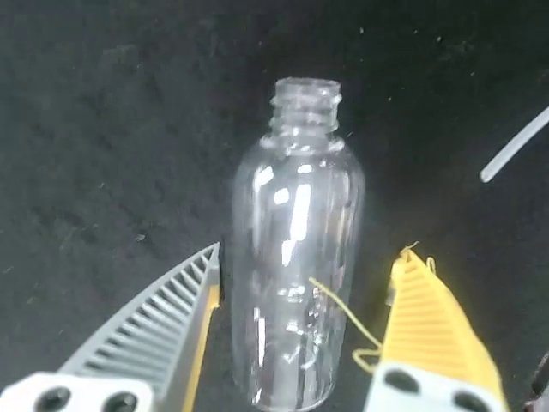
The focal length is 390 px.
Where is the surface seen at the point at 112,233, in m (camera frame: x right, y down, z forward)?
(-0.062, 0.014, 0.160)

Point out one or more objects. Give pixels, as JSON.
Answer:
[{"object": "topless bottle", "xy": [296, 197]}]

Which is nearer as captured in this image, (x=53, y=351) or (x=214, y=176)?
(x=214, y=176)

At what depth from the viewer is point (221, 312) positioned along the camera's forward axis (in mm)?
172

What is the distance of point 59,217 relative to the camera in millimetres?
159

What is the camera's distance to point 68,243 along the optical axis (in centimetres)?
16.4

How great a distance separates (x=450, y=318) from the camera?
0.095 meters

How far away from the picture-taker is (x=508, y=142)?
0.133 metres

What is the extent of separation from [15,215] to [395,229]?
0.152 metres

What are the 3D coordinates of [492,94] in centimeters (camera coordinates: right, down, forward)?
(7.4, -3.4, 12.7)

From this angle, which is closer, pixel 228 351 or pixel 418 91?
pixel 418 91

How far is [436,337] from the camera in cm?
8.9

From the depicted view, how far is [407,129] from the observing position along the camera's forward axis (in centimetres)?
13.3

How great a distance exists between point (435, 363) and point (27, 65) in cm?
15.2

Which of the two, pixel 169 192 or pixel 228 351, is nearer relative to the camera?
pixel 169 192

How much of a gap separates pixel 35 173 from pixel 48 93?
0.033 m

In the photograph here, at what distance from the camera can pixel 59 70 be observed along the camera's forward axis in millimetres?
135

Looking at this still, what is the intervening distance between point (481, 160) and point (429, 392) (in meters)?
0.092
